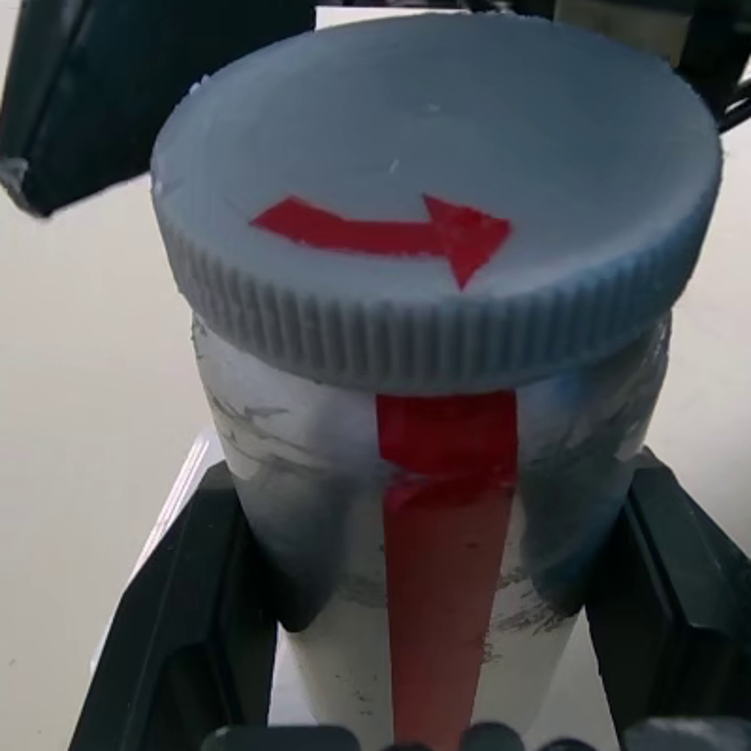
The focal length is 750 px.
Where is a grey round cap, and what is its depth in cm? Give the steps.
Location: (420, 204)
Edge pixels: (155, 205), (712, 205)
Size in pixels = 712 − 155 = 557 px
Physical size ≈ 4.8 cm
Depth = focal length × physical size ÷ size in pixels = 750 × 4.8 ÷ 557 = 6.5 cm
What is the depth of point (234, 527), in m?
0.095
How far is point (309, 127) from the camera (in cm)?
7.1
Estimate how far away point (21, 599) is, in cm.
26.5
